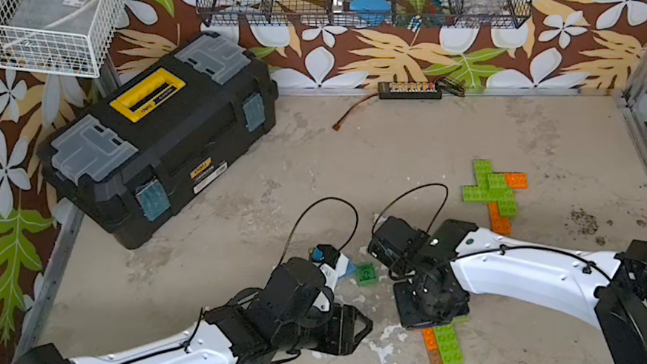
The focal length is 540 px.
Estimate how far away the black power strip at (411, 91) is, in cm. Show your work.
Edge pixels: (378, 91), (444, 91)
Physical size: about 14.8 cm
Size in pixels = 444 - 378 = 66 px
Depth = focal length * physical size / size in pixels = 540 * 14.8 / 66 = 121.1 cm
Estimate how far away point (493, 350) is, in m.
0.88
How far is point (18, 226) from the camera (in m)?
0.91
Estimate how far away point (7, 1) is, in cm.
82.4
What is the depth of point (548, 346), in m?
0.89
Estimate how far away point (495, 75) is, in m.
1.24
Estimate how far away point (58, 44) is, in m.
0.78
